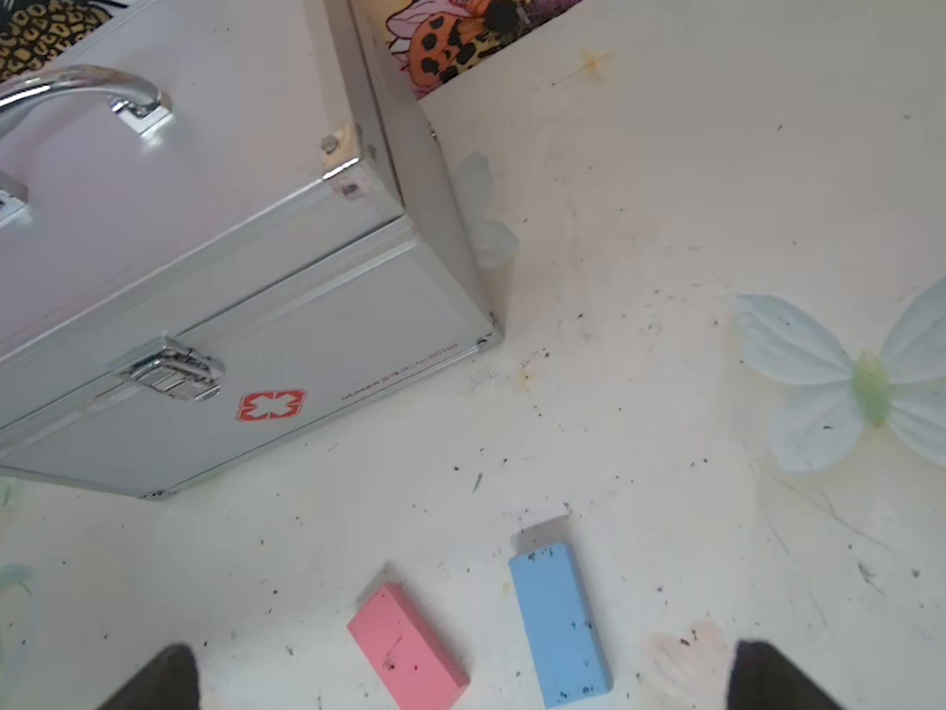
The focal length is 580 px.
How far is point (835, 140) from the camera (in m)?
0.299
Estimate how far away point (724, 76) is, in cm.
33.3
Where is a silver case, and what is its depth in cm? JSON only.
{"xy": [250, 249], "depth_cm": 20.9}
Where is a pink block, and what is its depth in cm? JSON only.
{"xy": [422, 676], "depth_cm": 27.1}
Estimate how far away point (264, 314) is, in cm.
24.3
